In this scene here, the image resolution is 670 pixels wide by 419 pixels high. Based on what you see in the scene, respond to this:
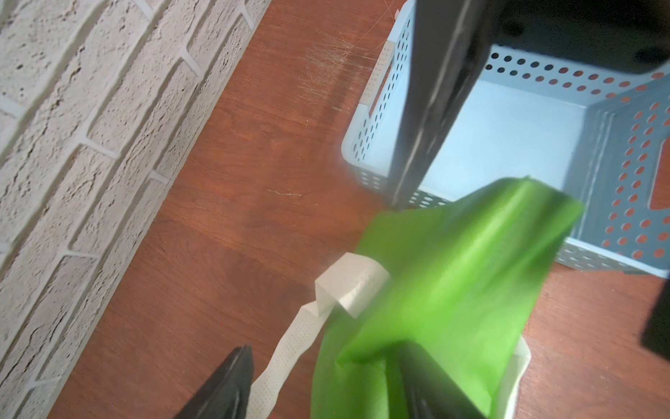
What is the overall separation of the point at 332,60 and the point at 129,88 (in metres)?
0.29

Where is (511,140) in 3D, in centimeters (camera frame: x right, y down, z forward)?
(22.9, -8.3, 32.2)

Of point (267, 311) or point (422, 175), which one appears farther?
point (267, 311)

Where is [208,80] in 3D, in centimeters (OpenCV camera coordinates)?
(-21.9, -20.8, 41.7)

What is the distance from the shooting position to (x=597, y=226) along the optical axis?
265 mm

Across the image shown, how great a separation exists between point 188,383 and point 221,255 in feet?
0.52

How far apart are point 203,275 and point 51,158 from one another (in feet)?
0.69

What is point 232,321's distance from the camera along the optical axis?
0.32m

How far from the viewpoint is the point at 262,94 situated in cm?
41.0

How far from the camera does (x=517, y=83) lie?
0.33m

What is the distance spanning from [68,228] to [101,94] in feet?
0.55

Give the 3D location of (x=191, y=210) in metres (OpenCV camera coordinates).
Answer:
(-0.227, 0.003, 0.374)

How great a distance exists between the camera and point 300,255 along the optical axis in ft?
1.07

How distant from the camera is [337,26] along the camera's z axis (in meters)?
0.42

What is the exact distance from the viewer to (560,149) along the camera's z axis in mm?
311

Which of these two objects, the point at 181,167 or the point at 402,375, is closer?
the point at 402,375

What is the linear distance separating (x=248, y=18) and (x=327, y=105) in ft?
0.77

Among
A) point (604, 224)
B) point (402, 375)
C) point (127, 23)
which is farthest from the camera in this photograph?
point (127, 23)

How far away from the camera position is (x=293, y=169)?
0.36 m

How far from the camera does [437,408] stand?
0.06 metres

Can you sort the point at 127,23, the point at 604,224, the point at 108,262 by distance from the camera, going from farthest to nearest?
the point at 108,262, the point at 127,23, the point at 604,224

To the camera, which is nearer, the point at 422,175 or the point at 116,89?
the point at 422,175

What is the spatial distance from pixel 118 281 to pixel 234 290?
0.23 metres
